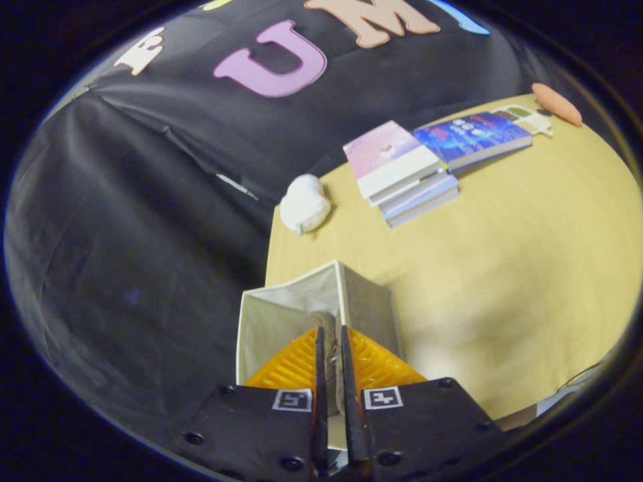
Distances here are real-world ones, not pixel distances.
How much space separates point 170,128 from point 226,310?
2.520 feet

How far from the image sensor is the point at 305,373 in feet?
0.28

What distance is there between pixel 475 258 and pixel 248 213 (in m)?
0.79

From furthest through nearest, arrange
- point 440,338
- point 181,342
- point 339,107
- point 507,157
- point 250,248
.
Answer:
1. point 250,248
2. point 339,107
3. point 181,342
4. point 507,157
5. point 440,338

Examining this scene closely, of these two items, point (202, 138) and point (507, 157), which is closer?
point (507, 157)

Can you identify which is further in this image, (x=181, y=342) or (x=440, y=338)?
(x=181, y=342)

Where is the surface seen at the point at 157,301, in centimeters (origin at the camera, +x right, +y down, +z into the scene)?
(-44.5, 17.8, 44.5)

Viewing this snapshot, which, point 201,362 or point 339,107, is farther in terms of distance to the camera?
point 339,107

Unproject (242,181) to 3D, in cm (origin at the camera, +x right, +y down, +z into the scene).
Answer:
(-32.8, -28.1, 83.7)

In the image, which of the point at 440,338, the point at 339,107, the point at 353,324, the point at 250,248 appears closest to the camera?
the point at 353,324

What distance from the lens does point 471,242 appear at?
1.025 feet

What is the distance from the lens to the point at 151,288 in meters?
0.45

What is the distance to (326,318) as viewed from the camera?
14.65 inches

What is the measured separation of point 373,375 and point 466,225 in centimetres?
36.0

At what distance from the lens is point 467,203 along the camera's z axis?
350mm

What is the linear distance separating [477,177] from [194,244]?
0.77m

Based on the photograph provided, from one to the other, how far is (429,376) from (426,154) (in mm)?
442

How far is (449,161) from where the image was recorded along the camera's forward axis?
1.110 ft

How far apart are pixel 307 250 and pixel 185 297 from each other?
0.39m

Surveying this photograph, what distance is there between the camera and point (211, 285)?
23.34 inches

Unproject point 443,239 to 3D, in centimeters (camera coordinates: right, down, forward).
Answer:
(21.8, -0.4, 35.0)

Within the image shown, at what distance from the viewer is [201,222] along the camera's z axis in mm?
653

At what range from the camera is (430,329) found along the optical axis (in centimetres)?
28.9
